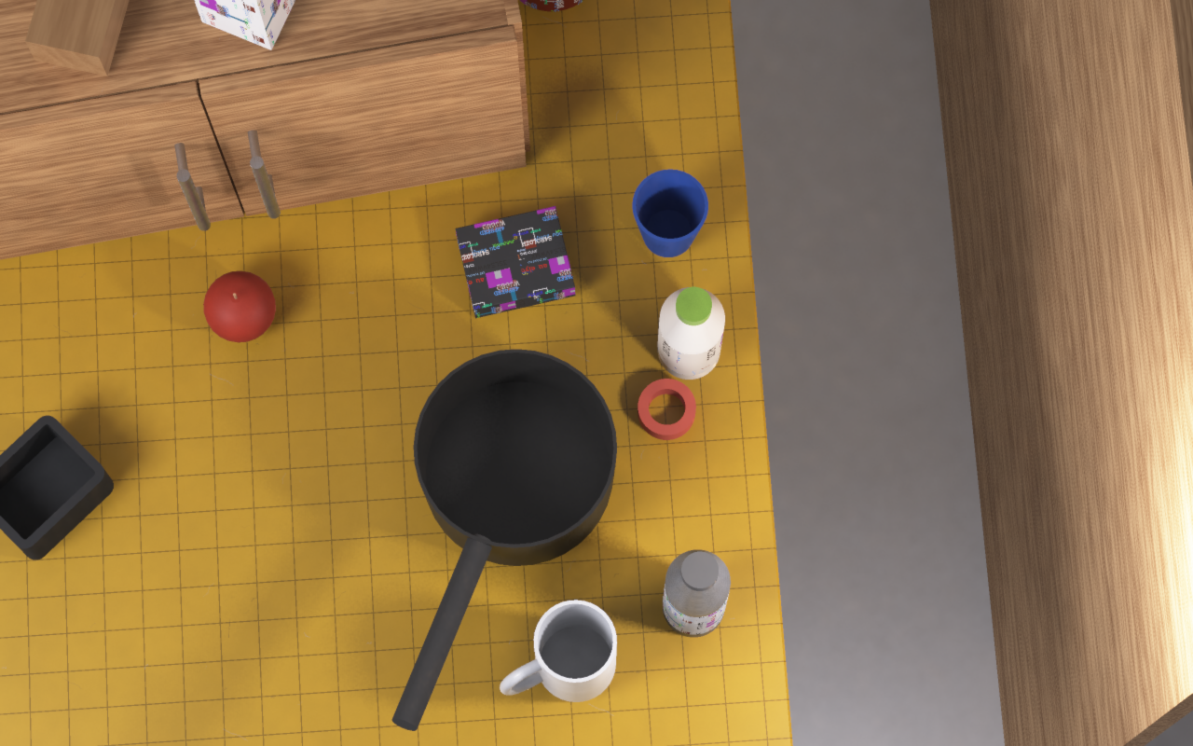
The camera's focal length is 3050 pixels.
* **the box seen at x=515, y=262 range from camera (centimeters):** 265
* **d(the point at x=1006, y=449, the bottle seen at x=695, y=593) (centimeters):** 80
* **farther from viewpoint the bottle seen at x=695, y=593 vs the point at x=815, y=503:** point at x=815, y=503
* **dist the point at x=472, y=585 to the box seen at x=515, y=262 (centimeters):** 31
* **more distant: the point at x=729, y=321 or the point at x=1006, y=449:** point at x=1006, y=449
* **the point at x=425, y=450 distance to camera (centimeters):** 261
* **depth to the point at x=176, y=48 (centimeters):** 239
